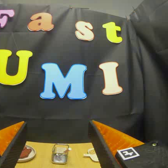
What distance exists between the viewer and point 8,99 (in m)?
0.79

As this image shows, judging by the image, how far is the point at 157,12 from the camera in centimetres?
70.6

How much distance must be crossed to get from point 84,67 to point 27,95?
47.0 centimetres

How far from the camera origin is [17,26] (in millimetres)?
888

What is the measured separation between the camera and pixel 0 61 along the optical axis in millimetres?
812

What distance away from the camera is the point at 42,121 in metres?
0.81

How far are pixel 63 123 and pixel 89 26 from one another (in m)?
0.93

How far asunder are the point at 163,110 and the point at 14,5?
1.66 meters

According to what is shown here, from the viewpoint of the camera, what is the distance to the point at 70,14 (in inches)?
39.32

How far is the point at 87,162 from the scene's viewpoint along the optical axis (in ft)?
1.66

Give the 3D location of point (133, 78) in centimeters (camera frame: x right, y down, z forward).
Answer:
(38.6, -4.1, 94.1)

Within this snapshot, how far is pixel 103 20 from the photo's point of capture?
1.05 m

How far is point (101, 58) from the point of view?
37.83 inches

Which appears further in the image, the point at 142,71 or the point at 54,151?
the point at 142,71

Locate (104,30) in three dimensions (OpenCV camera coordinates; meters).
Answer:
(0.199, -0.528, 1.018)

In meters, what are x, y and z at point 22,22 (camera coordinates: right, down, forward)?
(-0.523, -0.632, 0.902)

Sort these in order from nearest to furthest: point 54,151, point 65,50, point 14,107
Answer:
point 54,151 → point 14,107 → point 65,50

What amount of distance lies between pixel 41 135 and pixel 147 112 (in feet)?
2.52

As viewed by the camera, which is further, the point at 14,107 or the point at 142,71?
the point at 142,71

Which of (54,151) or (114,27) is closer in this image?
(54,151)

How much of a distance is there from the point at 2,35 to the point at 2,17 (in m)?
0.27

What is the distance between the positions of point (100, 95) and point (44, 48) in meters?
0.58

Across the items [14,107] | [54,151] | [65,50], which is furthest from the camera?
[65,50]
